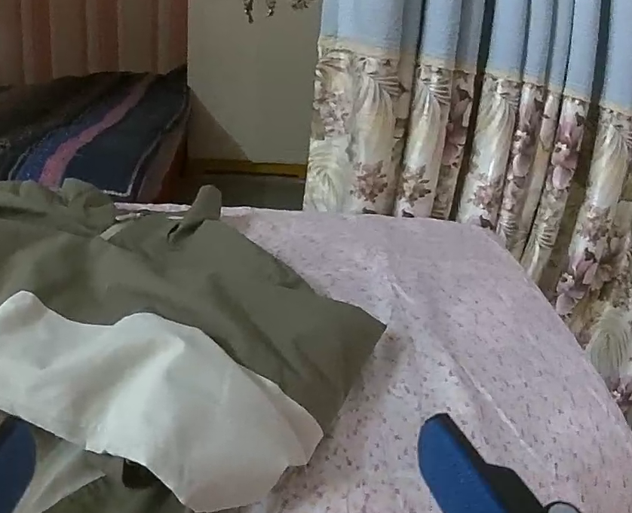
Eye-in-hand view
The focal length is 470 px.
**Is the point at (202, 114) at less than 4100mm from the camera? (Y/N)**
Y

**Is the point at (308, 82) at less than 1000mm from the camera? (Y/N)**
N

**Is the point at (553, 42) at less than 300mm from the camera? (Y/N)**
N

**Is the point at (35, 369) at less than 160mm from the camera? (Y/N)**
N

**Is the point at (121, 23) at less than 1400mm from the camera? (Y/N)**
N

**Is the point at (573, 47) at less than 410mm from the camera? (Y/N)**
N

